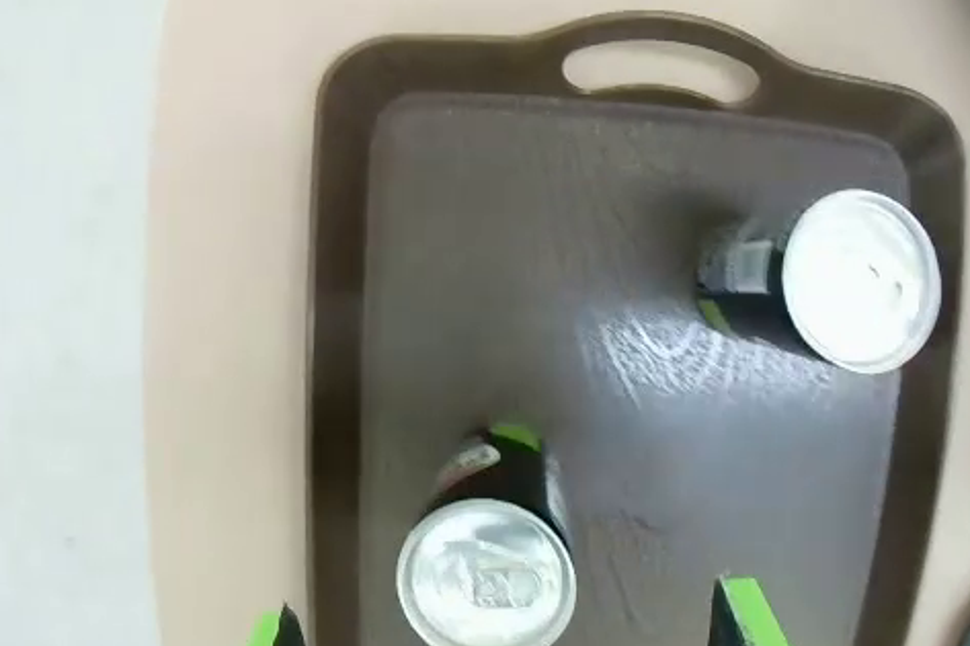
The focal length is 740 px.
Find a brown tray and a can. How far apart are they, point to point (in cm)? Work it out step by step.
Brown tray: pixel (513, 218), depth: about 31.4 cm
Can: pixel (487, 573), depth: about 21.3 cm
Gap across the image: about 12.7 cm
Depth gap = 31.4 - 21.3 = 10.1 cm
Straight-line distance = sqrt(gap across the image^2 + depth gap^2) = sqrt(12.7^2 + 10.1^2) = 16.2 cm
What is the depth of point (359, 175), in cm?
31.2
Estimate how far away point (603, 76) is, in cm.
30.1
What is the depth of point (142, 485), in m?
0.35
